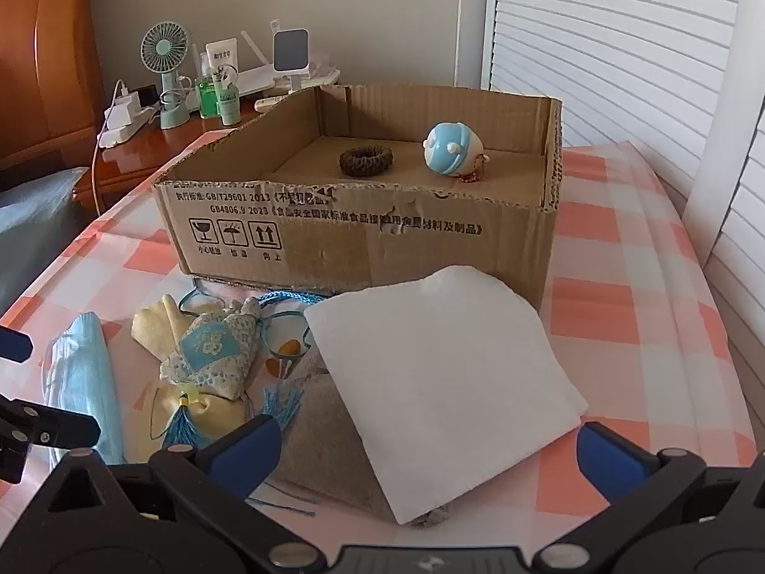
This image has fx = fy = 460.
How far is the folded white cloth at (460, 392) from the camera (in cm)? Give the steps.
Physical span: about 9.8 cm
Endpoints: (410, 281), (497, 475)
Span in pixels = sqrt((497 - 410)^2 + (475 - 281)^2) = 213 px
Depth = focal length * physical span / span in pixels = 460 * 9.8 / 213 = 21.2 cm
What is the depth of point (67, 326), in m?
0.265
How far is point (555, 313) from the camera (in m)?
0.279
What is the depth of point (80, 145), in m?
0.665
